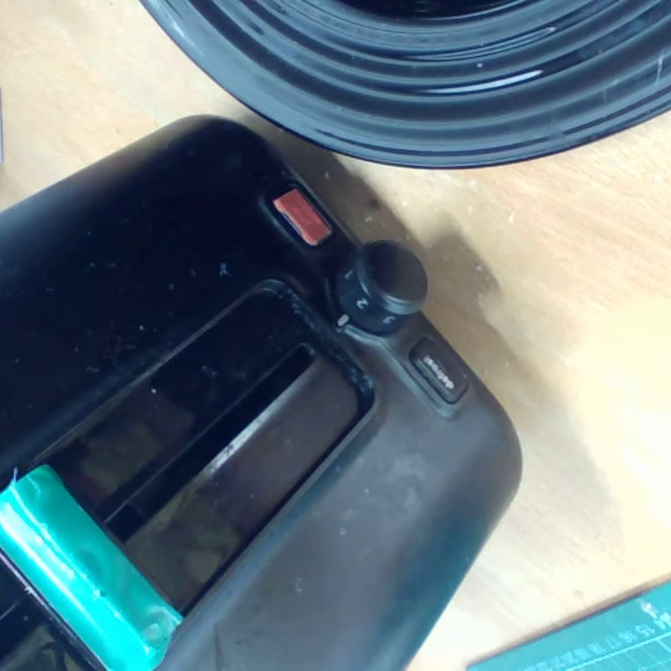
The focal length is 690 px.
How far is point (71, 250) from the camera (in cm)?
23.2
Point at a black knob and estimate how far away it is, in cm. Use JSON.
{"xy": [380, 287], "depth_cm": 26.6}
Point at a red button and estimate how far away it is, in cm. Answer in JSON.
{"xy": [294, 206], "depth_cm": 28.7}
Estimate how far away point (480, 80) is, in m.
0.242
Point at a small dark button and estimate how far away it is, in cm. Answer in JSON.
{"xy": [439, 366], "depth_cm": 28.8}
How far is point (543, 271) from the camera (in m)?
0.289
